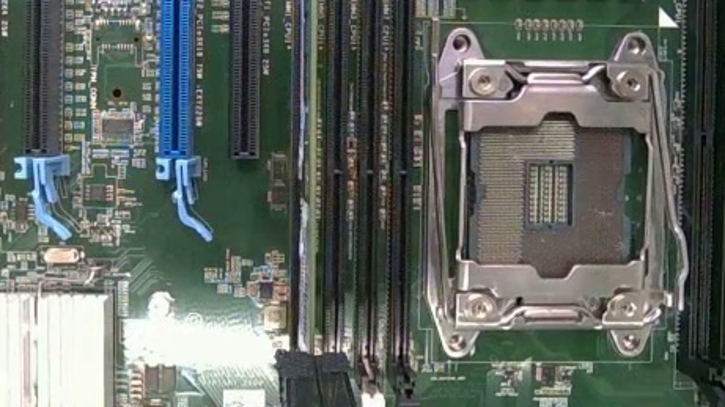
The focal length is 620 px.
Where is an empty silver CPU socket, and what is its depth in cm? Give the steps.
Pixel: (552, 190)
Edge pixels: (556, 62), (556, 327)
Apparent span = 327 - 62 = 265 px
Real span ≈ 8.3 cm
Depth = focal length · real span / apparent span = 620 · 8.3 / 265 = 19.4 cm
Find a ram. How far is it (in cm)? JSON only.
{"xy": [313, 151], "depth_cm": 18.3}
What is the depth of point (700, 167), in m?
0.19
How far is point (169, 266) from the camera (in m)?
0.19
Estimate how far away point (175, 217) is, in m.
0.19
